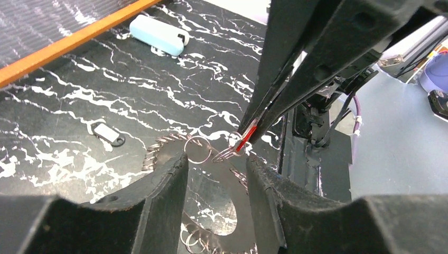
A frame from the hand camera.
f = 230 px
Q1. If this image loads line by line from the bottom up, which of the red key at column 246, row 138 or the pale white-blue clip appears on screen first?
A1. the red key

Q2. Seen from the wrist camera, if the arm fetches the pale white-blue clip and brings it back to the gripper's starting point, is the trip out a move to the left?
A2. yes

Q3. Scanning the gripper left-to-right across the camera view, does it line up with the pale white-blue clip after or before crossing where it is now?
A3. before

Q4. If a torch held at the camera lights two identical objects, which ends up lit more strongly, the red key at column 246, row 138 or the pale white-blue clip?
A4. the red key

